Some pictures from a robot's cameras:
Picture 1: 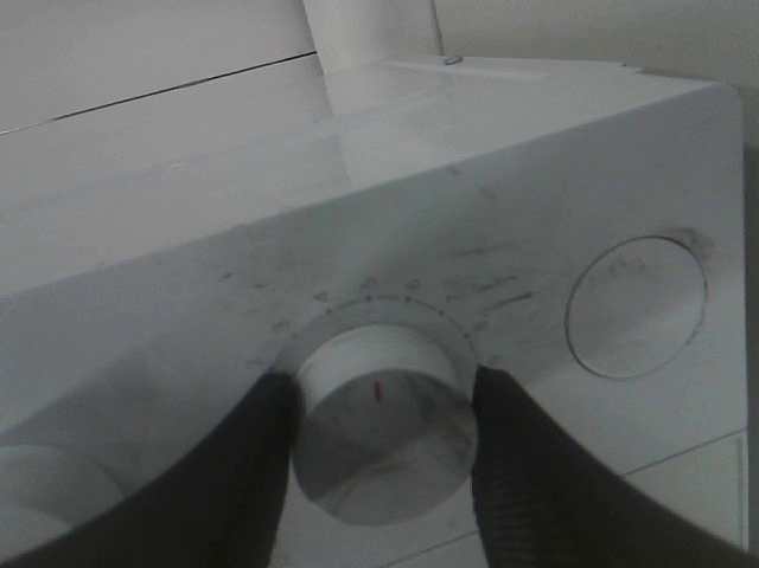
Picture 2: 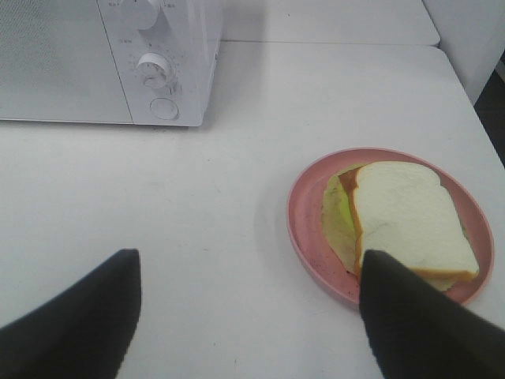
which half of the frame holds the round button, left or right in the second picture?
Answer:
left
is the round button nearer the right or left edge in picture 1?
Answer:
right
